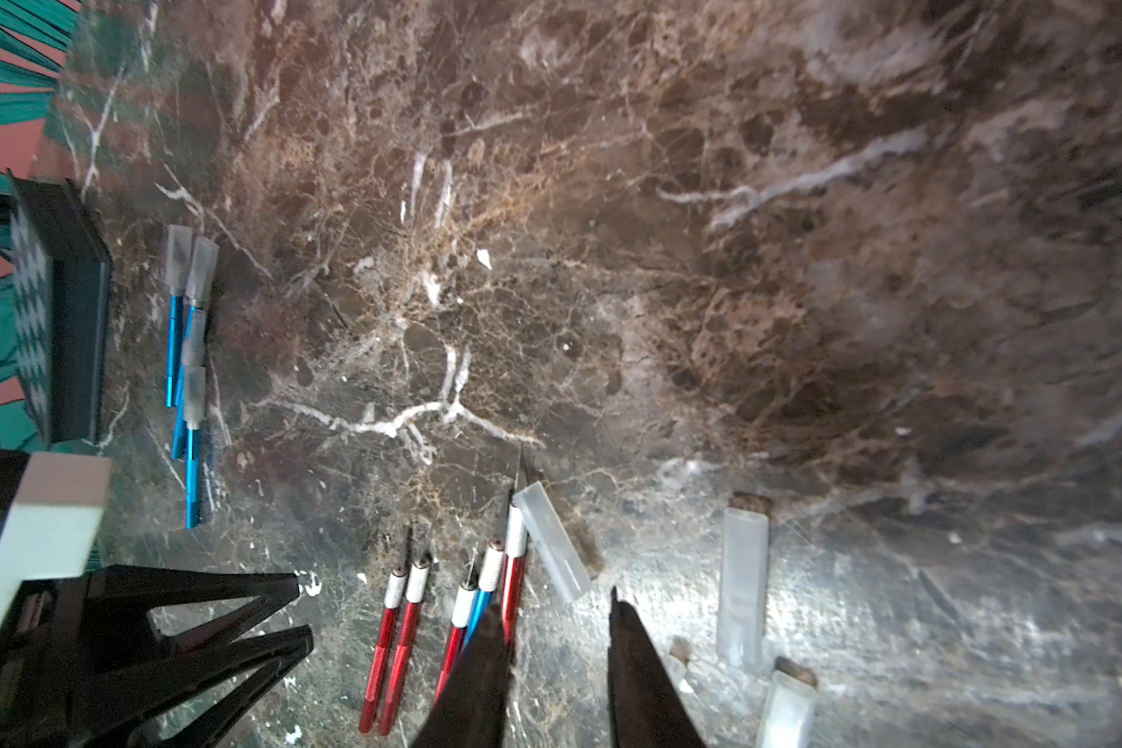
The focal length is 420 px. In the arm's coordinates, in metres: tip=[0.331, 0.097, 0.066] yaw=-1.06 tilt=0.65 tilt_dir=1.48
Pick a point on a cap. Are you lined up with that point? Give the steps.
Cap: pixel (743, 580)
Going straight down, the gripper lands at: (644, 524)
Gap right in the image ≈ 0.032 m
Gap up in the image ≈ -0.005 m
Image right, in the arm's axes = (cos(yaw), sin(yaw)) = (cos(-1.06), sin(-1.06)) = (0.489, -0.872)
Image up, in the arm's axes = (-sin(yaw), cos(yaw)) = (0.872, 0.489)
Move = gap right × image right + gap up × image up = 0.032 × (0.489, -0.872) + (-0.005) × (0.872, 0.489) = (0.011, -0.030) m
Goal = tip + move = (0.331, 0.097) + (0.011, -0.030) = (0.342, 0.067) m
Length of the move = √(0.011² + (-0.030)²) = 0.032 m
Lined up (within 0.02 m)? 0.032 ≥ 0.02, so no
